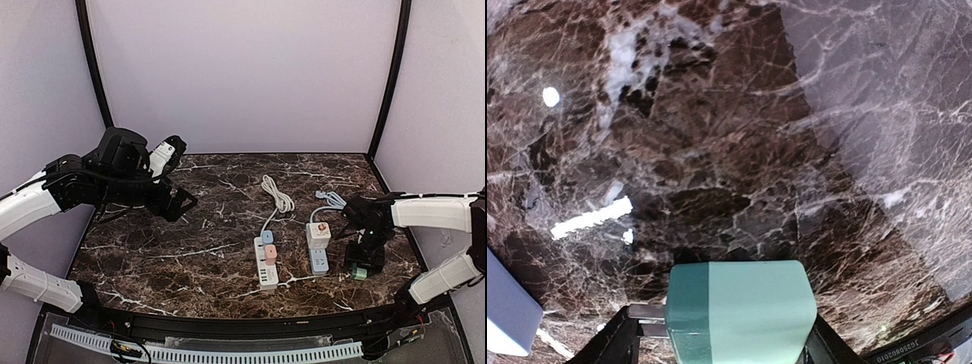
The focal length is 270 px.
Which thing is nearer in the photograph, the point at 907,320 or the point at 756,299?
the point at 756,299

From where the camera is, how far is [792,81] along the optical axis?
6.5 centimetres

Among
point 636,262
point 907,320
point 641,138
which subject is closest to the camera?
point 641,138

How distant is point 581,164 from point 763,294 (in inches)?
2.59

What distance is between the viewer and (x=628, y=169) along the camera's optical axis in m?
0.073

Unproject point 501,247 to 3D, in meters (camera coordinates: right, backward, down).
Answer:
(-0.095, -0.084, 0.028)

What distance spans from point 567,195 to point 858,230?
0.099 meters

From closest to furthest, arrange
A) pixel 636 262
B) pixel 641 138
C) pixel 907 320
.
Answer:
pixel 641 138, pixel 636 262, pixel 907 320

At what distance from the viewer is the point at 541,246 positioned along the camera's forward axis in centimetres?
8.5

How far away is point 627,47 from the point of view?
0.190 feet

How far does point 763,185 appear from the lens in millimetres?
78

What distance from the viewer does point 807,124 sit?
0.070 metres

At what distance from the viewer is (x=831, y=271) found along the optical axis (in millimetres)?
98

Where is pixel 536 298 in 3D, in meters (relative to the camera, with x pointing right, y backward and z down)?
(-0.092, -0.100, 0.056)

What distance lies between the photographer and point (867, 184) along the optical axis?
0.264 feet

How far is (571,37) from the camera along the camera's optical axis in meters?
0.055

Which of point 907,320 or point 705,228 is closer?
point 705,228

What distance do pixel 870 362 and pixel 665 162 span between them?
19.2cm

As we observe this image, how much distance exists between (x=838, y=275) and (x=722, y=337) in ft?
0.180

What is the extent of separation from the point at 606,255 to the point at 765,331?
0.195 ft

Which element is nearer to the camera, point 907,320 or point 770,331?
point 770,331

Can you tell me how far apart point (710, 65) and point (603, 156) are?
0.125 feet

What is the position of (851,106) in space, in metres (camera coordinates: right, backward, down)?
(0.034, -0.069, -0.021)
